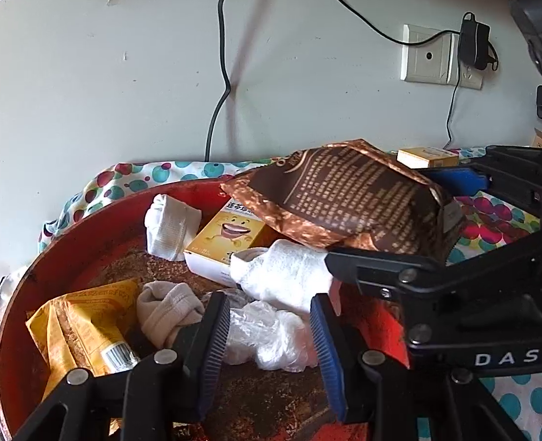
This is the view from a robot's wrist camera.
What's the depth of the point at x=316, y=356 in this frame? 18.4 centimetres
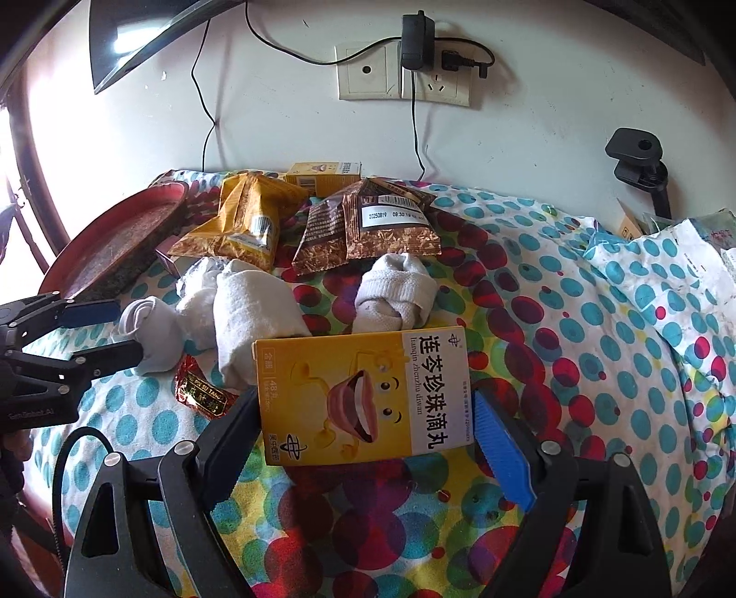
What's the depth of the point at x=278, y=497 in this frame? 9.5 centimetres
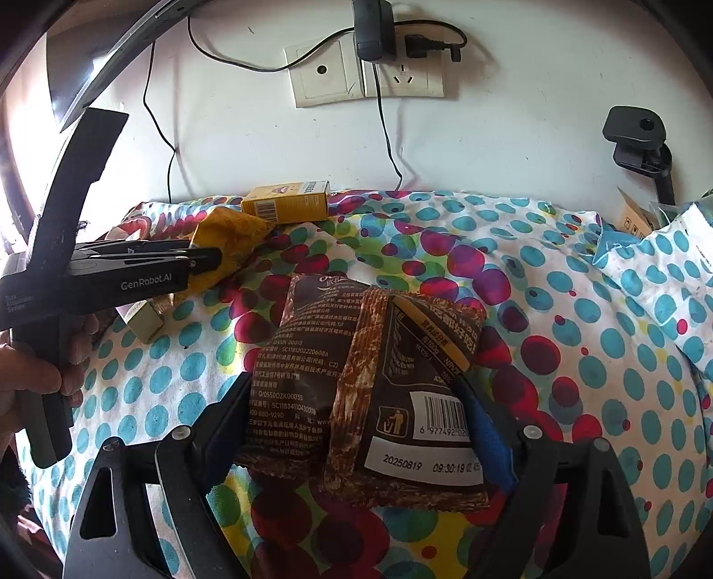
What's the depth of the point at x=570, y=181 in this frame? 18.6 centimetres
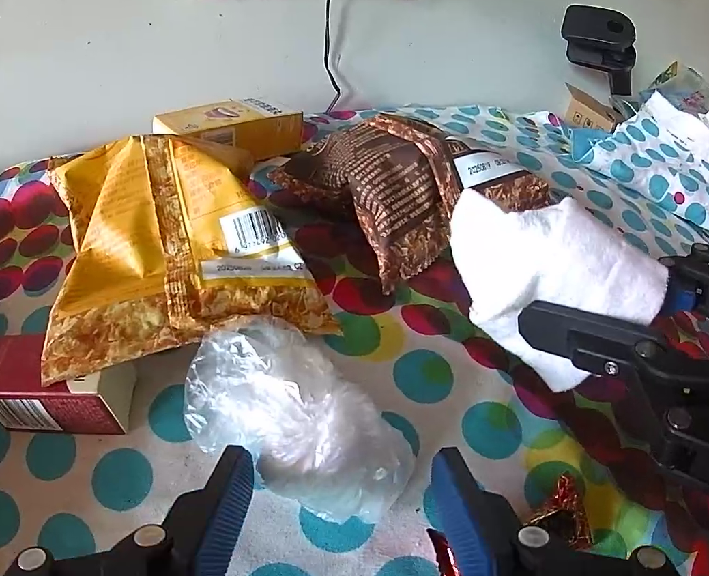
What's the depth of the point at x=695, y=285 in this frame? 10.7 centimetres
